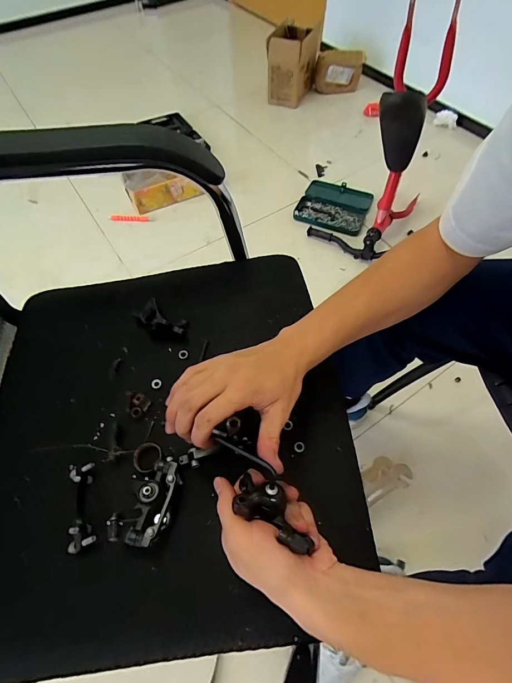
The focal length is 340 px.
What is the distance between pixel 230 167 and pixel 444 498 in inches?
49.01

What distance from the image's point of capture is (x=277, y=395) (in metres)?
0.315

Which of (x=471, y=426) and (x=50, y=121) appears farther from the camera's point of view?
(x=50, y=121)

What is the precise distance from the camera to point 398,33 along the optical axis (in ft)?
5.143

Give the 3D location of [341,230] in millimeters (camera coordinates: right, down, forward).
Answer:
(297, -384, 1170)

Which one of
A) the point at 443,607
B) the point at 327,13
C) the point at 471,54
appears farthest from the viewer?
the point at 327,13

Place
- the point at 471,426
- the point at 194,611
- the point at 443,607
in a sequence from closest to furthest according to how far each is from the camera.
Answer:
the point at 443,607 < the point at 194,611 < the point at 471,426

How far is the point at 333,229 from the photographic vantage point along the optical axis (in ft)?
3.799

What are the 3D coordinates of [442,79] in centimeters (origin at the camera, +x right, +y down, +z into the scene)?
(47.1, -65.9, 85.3)

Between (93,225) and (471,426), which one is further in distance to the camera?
(93,225)

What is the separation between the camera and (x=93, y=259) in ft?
3.459

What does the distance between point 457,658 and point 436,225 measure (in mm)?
363

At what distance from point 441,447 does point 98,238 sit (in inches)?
46.82

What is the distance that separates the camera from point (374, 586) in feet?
0.827

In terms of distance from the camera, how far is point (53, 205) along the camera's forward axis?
3.586 feet

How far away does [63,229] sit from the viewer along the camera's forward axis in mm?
1129

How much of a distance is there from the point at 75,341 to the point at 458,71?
1.245m

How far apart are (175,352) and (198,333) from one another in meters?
0.043

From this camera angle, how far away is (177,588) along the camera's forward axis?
0.321 m

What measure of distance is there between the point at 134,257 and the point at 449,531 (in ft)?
3.751

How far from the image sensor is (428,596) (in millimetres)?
244

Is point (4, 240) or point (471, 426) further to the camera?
point (4, 240)

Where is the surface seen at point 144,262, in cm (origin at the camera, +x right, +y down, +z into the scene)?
(-36.8, -26.1, 112.1)
